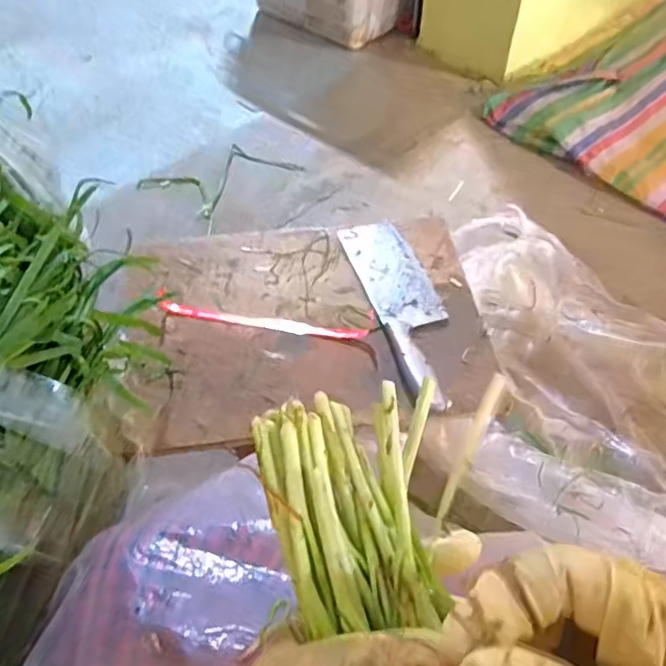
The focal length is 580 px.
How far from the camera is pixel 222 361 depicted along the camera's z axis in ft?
2.195

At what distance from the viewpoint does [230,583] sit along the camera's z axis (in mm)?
360

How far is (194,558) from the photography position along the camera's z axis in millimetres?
375

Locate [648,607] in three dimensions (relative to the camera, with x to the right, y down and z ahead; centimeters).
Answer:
(8.7, 7.6, 16.2)

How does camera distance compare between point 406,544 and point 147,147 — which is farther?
point 147,147

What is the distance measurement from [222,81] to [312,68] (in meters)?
0.234

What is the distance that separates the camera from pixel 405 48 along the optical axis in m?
1.569

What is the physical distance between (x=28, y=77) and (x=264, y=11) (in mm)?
663

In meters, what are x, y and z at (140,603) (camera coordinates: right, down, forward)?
(-0.114, 0.160, 0.344)

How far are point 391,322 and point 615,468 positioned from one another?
0.409m

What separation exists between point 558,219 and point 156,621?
1088mm

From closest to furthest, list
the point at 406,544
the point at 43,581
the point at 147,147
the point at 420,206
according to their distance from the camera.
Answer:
the point at 406,544 → the point at 43,581 → the point at 420,206 → the point at 147,147

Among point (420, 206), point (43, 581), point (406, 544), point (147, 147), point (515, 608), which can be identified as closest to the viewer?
point (515, 608)

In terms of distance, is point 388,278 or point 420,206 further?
point 420,206

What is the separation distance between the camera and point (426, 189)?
124.0 cm

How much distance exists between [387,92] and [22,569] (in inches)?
52.83

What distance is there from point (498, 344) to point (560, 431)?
20.6 cm

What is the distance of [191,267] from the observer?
0.742 m

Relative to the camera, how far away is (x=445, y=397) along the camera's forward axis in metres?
0.613

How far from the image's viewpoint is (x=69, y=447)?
1.400 feet

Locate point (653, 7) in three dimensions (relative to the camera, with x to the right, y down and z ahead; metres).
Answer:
(0.941, -0.955, 1.711)

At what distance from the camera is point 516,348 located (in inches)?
39.23

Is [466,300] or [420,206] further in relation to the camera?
[420,206]
